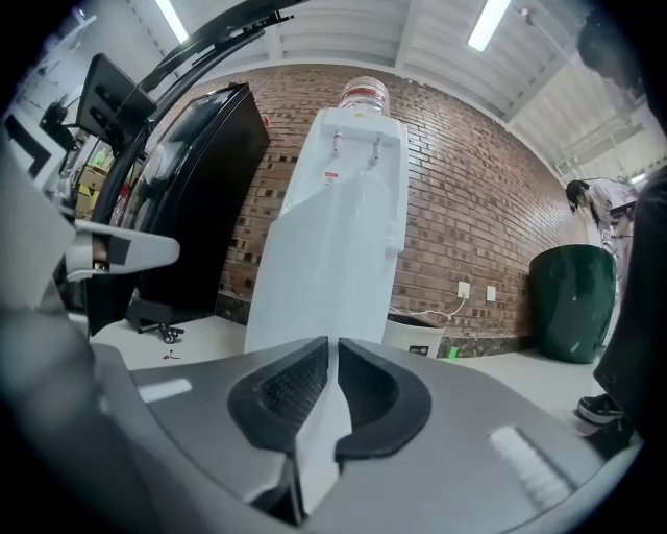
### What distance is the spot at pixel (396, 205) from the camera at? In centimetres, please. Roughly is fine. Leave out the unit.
35

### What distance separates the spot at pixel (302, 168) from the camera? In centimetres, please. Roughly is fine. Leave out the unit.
36

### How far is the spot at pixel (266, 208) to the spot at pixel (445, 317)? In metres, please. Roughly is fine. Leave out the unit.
1.09

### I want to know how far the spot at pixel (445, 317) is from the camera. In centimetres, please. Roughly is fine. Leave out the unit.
70

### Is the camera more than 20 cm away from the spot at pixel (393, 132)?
yes

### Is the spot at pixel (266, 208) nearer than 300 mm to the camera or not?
no

